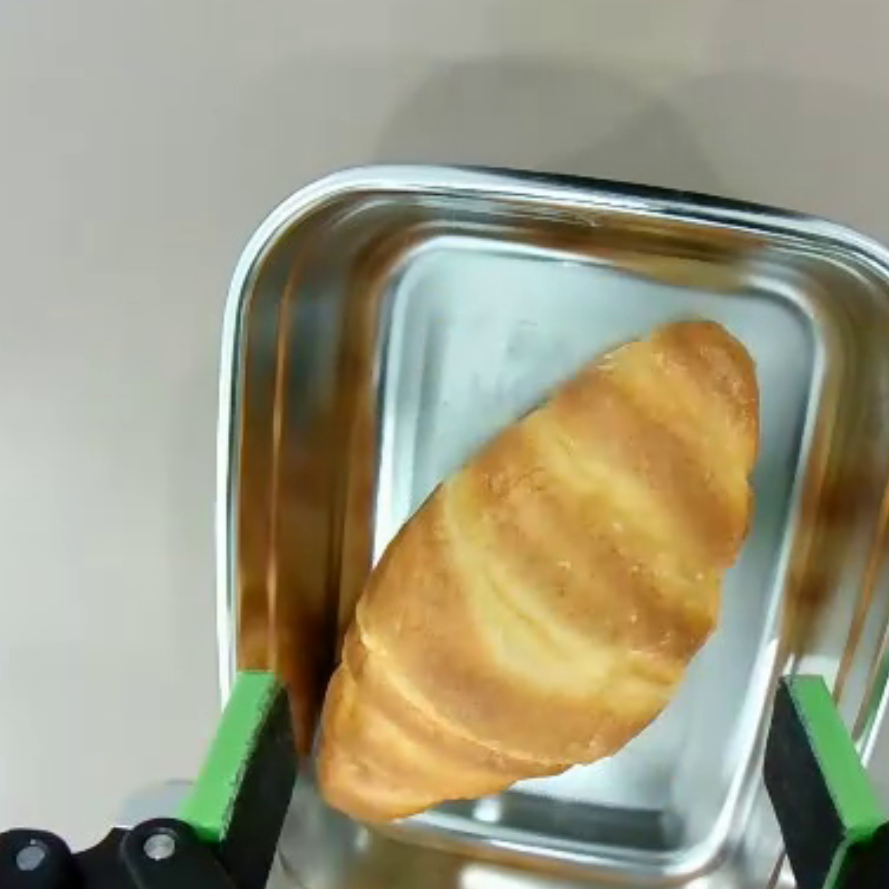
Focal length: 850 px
The true width of the bread at (x=550, y=567) is 65 mm.
